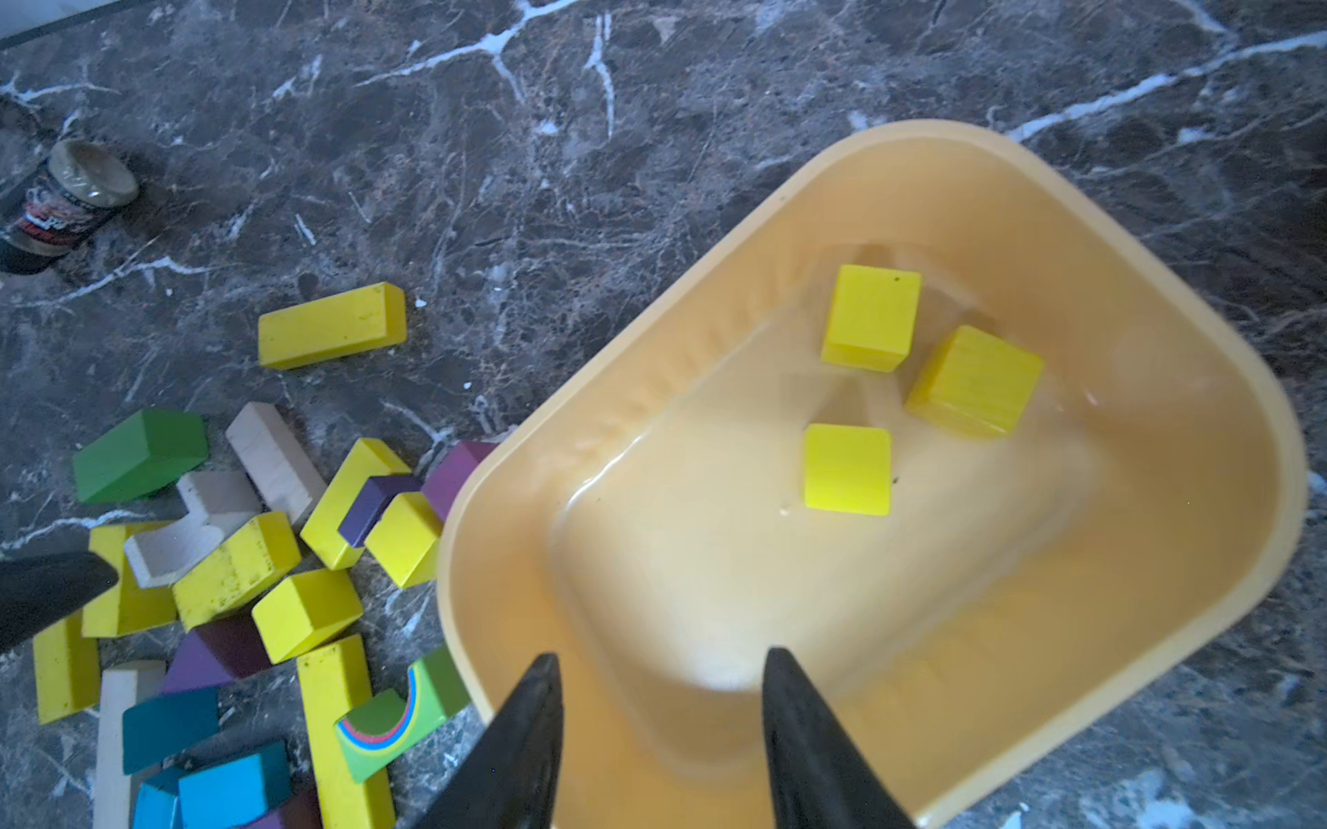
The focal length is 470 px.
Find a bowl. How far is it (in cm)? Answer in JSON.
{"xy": [1071, 548], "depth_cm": 16.8}
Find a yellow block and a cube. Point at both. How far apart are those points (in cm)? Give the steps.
Yellow block: pixel (974, 387), depth ≈ 16.5 cm
Cube: pixel (873, 312), depth ≈ 17.7 cm
Gap in the image plane ≈ 4.1 cm
Depth gap = 17.7 − 16.5 = 1.2 cm
Distance = √(gap in the image plane² + depth gap²) = √(4.1² + 1.2²) = 4.3 cm
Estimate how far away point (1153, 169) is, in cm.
18.8
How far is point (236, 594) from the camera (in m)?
0.250
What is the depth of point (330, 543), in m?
0.248
